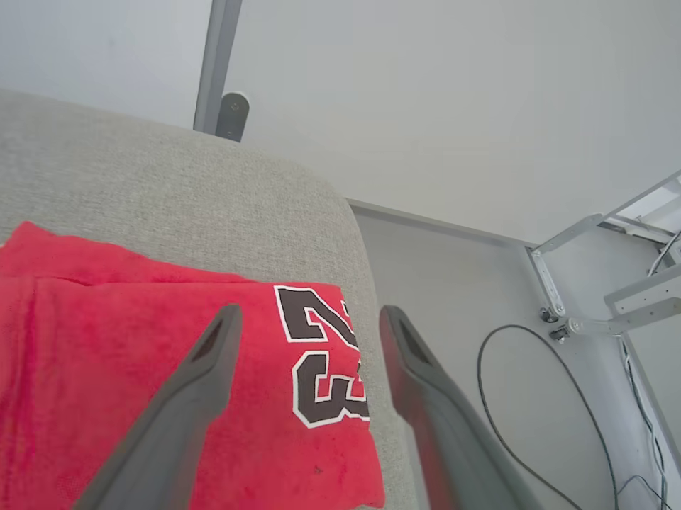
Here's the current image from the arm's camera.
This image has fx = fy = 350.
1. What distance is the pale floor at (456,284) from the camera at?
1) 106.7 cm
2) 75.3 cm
1)
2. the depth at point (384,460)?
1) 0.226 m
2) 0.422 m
1)
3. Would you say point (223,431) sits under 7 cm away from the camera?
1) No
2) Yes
1)
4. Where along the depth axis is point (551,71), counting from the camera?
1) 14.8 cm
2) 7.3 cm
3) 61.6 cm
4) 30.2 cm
3)
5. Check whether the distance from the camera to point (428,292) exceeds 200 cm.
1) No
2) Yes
1)
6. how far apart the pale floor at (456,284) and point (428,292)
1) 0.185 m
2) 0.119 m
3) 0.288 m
2)
